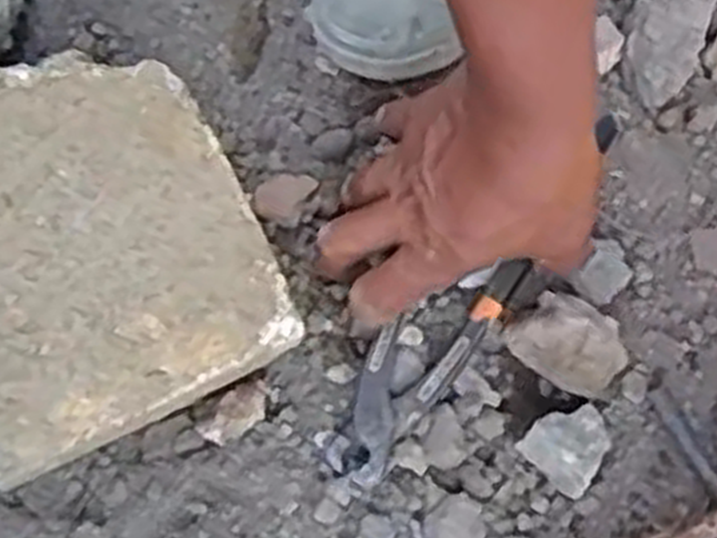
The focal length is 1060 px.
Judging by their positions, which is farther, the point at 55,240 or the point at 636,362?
the point at 636,362

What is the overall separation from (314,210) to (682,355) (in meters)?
0.20

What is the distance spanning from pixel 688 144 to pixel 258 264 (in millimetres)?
255

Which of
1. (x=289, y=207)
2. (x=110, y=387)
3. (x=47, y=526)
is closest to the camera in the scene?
(x=110, y=387)

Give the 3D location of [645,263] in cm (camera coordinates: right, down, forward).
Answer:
(14.9, -0.3, 54.5)

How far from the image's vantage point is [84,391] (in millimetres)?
444

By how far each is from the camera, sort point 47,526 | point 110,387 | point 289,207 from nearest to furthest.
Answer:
point 110,387 < point 47,526 < point 289,207

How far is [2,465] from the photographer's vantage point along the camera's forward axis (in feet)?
1.43

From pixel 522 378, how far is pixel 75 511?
223mm

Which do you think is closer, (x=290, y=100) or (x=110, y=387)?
(x=110, y=387)

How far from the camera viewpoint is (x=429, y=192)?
1.546ft

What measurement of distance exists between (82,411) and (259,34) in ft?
0.78

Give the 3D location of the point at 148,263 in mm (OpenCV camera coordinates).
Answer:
(-88, -2, 454)

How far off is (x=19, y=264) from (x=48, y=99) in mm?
72

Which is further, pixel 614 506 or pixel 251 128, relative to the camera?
pixel 251 128

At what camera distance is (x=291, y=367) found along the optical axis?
1.731ft

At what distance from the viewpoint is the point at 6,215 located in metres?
0.45

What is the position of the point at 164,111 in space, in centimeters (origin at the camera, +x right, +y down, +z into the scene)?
(-8.4, -6.8, 46.5)

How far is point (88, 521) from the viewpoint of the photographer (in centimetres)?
49.6

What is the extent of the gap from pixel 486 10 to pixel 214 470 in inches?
10.29

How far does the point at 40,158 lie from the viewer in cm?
45.6

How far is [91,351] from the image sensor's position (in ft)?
1.46

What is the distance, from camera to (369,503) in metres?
0.51
